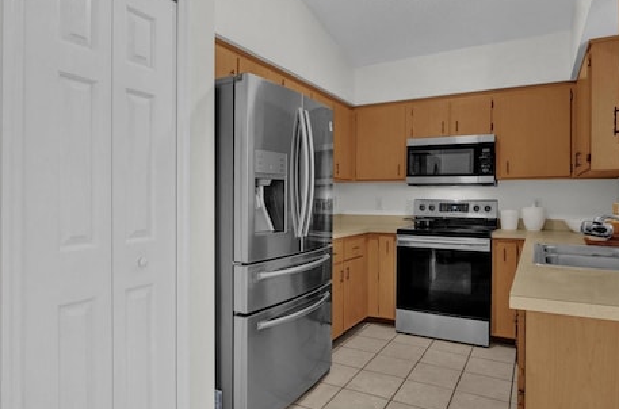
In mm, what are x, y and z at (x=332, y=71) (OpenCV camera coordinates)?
(220, -1265, 3884)

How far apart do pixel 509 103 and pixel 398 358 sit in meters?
2.41

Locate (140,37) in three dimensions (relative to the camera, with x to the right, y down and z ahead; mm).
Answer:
(-705, -698, 1708)

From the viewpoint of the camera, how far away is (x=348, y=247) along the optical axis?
3590mm

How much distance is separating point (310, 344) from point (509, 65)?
2.98 meters

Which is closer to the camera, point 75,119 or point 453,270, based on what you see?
point 75,119

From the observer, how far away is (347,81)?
13.9ft

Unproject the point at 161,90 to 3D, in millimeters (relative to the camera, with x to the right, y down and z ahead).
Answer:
(-648, -504, 1802)

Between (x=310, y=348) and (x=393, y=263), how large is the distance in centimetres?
153

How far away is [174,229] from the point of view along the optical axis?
1.88 metres

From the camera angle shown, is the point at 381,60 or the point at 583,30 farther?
the point at 381,60

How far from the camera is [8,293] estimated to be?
1.26 metres

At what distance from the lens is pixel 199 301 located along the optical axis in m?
2.00

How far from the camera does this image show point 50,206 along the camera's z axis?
54.9 inches

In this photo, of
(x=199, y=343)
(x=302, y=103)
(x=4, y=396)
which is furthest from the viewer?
(x=302, y=103)

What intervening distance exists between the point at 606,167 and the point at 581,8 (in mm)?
985

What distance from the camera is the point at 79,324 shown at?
1493 millimetres

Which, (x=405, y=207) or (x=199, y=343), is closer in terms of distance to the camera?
(x=199, y=343)

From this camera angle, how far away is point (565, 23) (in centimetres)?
339

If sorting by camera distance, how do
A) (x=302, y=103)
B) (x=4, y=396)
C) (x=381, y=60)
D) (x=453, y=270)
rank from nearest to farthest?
(x=4, y=396) → (x=302, y=103) → (x=453, y=270) → (x=381, y=60)

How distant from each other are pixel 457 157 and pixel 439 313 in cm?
143

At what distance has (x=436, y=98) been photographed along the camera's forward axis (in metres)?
3.99

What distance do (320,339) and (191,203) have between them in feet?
4.35
